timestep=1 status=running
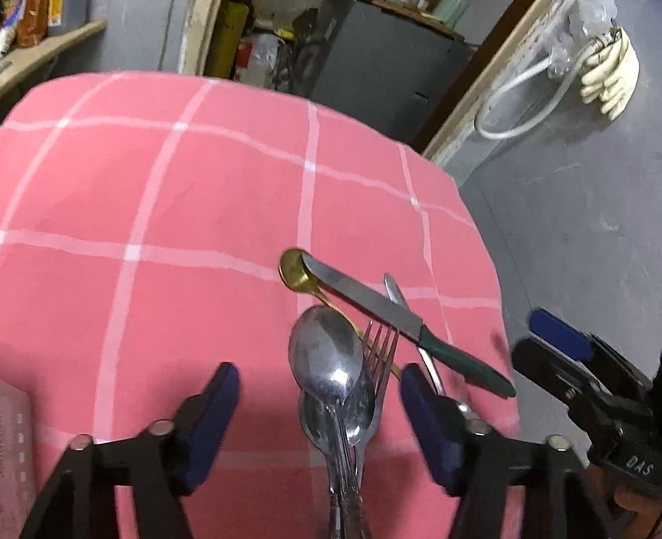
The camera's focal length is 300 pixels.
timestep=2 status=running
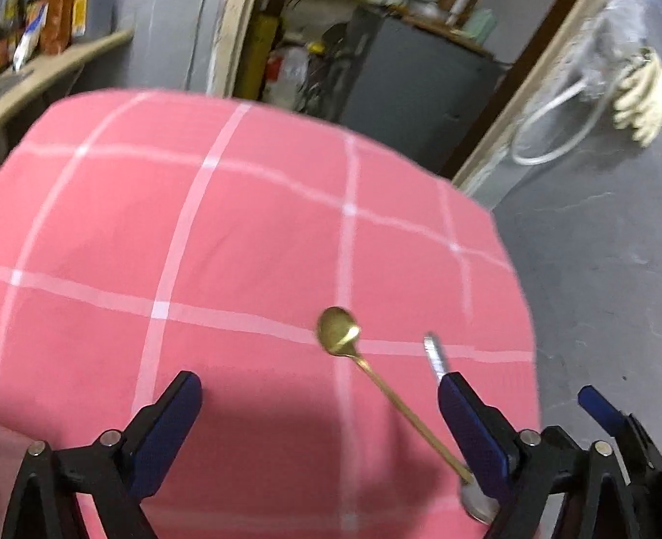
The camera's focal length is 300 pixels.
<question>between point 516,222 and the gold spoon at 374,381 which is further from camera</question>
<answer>point 516,222</answer>
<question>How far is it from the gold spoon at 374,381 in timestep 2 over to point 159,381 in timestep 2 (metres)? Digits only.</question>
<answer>0.12</answer>
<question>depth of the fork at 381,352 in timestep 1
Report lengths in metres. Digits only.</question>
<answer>0.17</answer>
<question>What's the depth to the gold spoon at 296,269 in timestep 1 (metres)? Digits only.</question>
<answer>0.18</answer>
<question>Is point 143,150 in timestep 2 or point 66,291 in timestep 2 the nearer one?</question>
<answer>point 66,291 in timestep 2</answer>
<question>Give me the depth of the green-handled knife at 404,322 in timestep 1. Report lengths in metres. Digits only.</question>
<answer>0.19</answer>
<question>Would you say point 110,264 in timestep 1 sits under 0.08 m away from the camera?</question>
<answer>no</answer>
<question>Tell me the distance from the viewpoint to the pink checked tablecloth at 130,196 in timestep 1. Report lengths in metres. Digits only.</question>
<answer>0.15</answer>
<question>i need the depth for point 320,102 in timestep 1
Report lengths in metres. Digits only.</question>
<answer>0.99</answer>
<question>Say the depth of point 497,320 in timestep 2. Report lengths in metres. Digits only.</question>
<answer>0.23</answer>
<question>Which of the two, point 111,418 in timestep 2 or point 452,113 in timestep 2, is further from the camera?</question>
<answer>point 452,113 in timestep 2</answer>
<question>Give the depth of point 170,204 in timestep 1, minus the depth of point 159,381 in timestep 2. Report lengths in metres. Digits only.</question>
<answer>0.04</answer>
